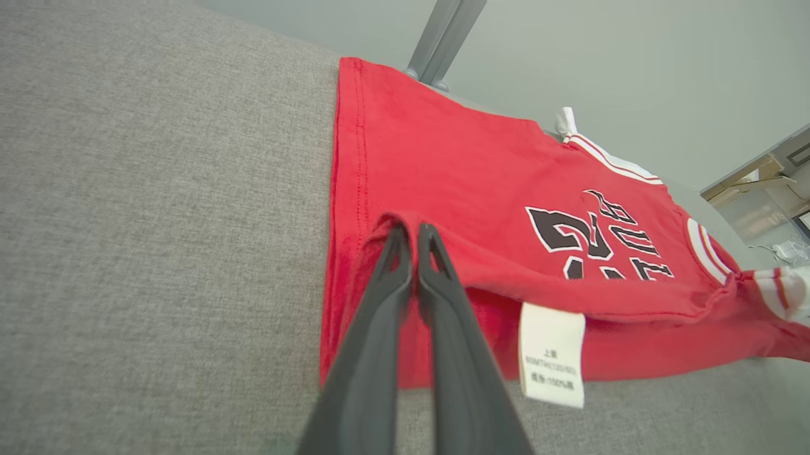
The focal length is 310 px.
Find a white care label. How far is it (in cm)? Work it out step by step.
Position in the image: (550, 354)
Endpoints: (551, 403), (552, 309)
Span in the image = √((552 - 551)² + (403 - 309)²) = 94 px
Real span ≈ 3.3 cm
Depth = focal length × real span / span in the image = 310 × 3.3 / 94 = 10.9 cm
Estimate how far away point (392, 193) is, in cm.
18.2
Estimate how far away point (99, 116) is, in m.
0.140
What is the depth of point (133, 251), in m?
0.115
